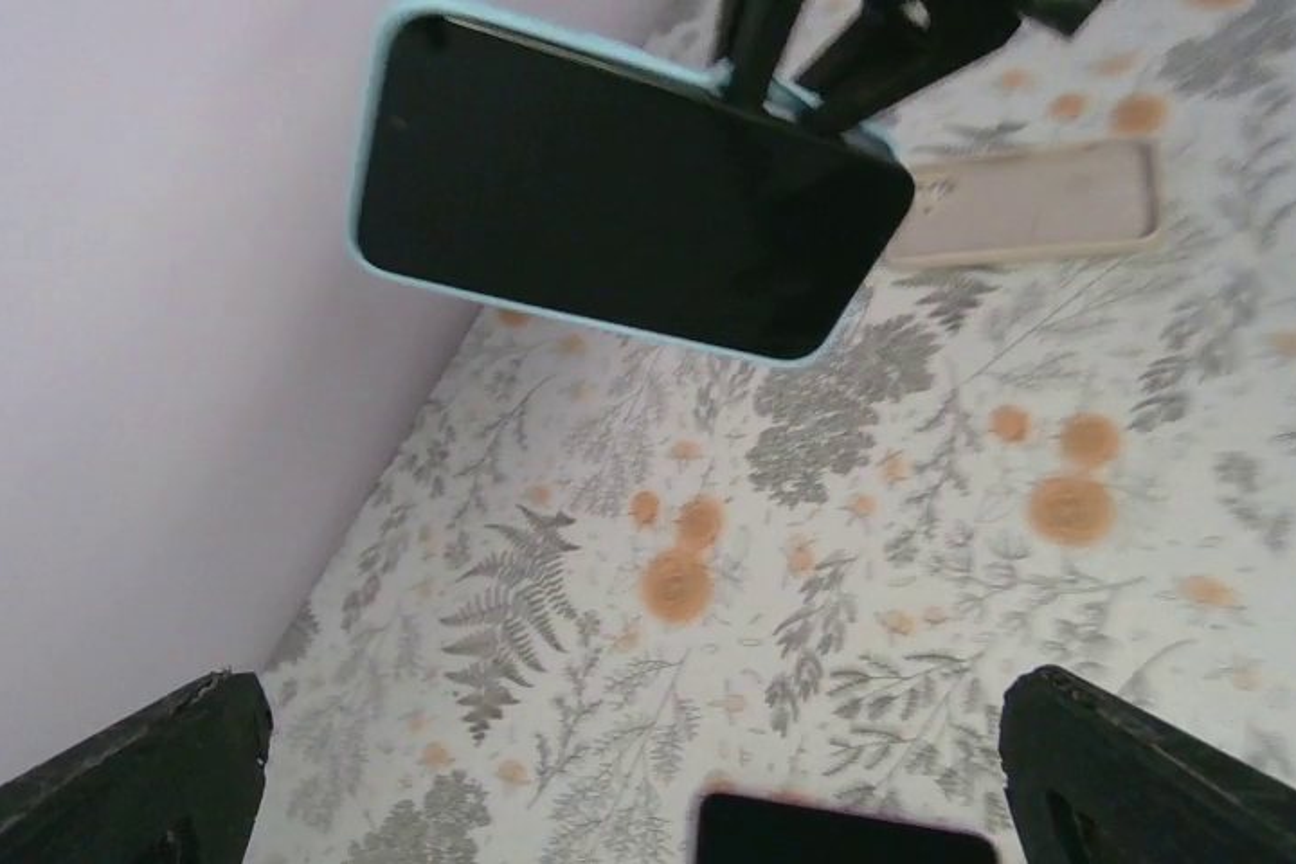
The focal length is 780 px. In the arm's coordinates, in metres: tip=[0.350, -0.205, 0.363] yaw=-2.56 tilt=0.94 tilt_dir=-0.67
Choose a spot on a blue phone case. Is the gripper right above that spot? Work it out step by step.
Blue phone case: at (791, 98)
Spot straight below the gripper: (920, 771)
Offset right in the picture ≈ 0.019 m, ignoring height (the point only appears left of the landing spot because of the viewpoint)
Offset up in the picture ≈ 0.162 m
Picture right, in the arm's axes = (cos(yaw), sin(yaw)) = (cos(-2.56), sin(-2.56)) = (-0.836, -0.549)
Picture up, in the arm's axes = (-sin(yaw), cos(yaw)) = (0.549, -0.836)
Move = offset right * picture right + offset up * picture up = 0.019 * (-0.836, -0.549) + 0.162 * (0.549, -0.836) = (0.073, -0.146) m
New position = tip + move = (0.350, -0.205) + (0.073, -0.146) = (0.423, -0.351) m
Distance to move = sqrt(0.073^2 + (-0.146)^2) = 0.163 m
Lined up (within 0.02 m)? 0.163 >= 0.02, so no
